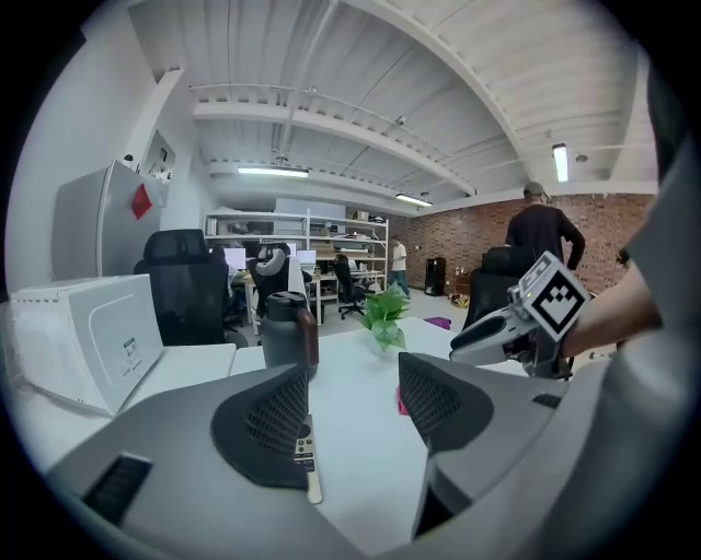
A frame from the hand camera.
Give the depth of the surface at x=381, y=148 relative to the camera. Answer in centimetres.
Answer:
Approx. 205.8cm
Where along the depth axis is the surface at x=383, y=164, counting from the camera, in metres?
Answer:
Approx. 2.851m
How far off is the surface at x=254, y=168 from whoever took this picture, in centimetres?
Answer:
Approx. 201.7cm
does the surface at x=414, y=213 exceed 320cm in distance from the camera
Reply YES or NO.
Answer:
YES
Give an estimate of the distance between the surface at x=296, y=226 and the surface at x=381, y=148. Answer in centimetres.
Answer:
Approx. 304.5cm
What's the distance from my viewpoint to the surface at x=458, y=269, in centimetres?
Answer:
Approx. 430.5cm
